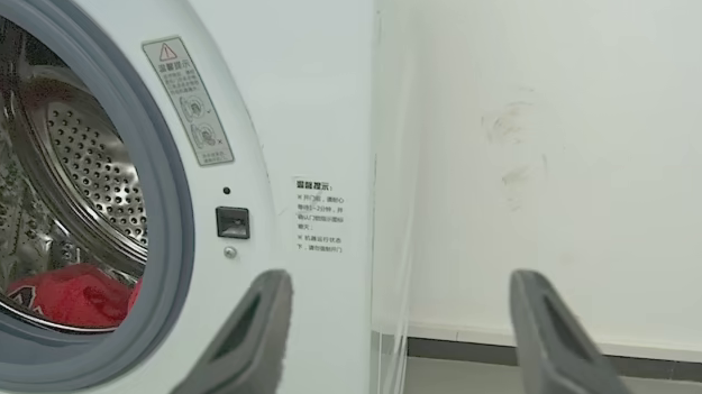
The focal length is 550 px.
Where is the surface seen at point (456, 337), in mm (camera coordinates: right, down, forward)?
(203, 268, 1035)

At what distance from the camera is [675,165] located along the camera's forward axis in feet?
2.87

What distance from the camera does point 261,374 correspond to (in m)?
0.09

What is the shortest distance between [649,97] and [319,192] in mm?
721

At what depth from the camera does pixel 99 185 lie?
861 mm

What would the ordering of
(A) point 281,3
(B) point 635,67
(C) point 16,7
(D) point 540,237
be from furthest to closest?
1. (D) point 540,237
2. (B) point 635,67
3. (C) point 16,7
4. (A) point 281,3

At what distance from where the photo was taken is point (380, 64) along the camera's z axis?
1.090ft

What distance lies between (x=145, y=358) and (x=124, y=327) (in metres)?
0.03

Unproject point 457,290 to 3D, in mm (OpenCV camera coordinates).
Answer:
(200, 173, 1015)

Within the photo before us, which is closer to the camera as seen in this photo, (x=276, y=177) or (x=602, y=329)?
(x=276, y=177)

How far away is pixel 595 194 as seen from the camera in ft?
2.99

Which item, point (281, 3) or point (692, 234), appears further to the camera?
point (692, 234)

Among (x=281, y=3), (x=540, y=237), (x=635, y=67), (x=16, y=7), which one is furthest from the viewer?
(x=540, y=237)

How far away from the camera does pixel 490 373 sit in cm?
101.0

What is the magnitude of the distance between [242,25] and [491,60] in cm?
64.4

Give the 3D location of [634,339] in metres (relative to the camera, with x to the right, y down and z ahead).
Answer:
(0.520, 0.260, 0.962)

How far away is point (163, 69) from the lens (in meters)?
0.37

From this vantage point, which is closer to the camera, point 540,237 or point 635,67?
point 635,67

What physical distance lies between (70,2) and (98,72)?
0.142ft

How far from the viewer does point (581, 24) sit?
85.5 centimetres

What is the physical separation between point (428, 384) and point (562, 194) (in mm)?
414

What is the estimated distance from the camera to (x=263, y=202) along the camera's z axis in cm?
38.3
